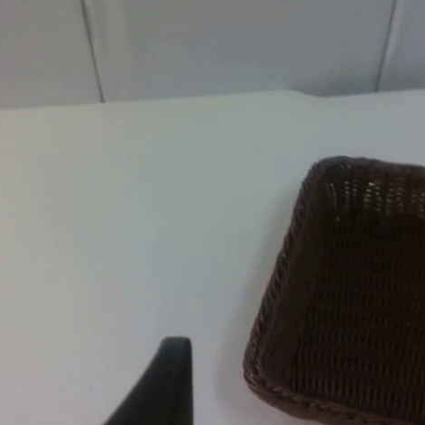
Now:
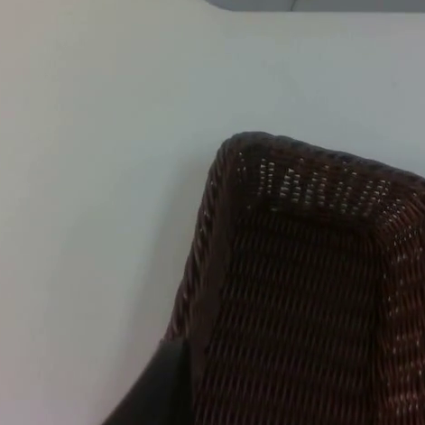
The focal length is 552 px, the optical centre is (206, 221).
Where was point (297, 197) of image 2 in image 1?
[379, 206]
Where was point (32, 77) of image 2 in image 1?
[171, 144]
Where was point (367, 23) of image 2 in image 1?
out of view
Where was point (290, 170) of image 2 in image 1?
[370, 183]
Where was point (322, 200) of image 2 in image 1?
[401, 207]
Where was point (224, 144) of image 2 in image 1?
[312, 166]
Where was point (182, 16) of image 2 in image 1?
[282, 100]
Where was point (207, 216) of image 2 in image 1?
[300, 208]
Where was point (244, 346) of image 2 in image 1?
[337, 314]
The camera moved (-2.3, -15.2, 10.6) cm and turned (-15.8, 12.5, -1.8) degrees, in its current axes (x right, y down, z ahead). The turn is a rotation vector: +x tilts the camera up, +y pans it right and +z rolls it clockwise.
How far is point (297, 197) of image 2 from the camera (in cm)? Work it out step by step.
Match in image 1: (379, 206)
Lens distortion: small
Without the rotation = (379, 206) rotated by (15.8, -12.5, 1.8) degrees = (260, 56)
Disparity in y = 56 - 197 = -141 px
Pixels from centre = 56 - 221 = -165 px
Depth = (focal length * move down - pixels from centre * move ahead) / disparity = (552 * (-15.2) - (-165) * 10.6) / (-141) = (-8390.4 - (-1749)) / (-141) = -6641.4 / (-141) = 47.1 cm
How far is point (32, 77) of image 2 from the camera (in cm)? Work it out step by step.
Match in image 1: (171, 144)
Lens distortion: small
Without the rotation = (171, 144) rotated by (15.8, -12.5, 1.8) degrees = (43, -32)
Disparity in y = -32 - 77 = -109 px
Pixels from centre = -32 - 221 = -253 px
Depth = (focal length * move down - pixels from centre * move ahead) / disparity = (552 * (-15.2) - (-253) * 10.6) / (-109) = (-8390.4 - (-2681.8)) / (-109) = -5708.6 / (-109) = 52.4 cm
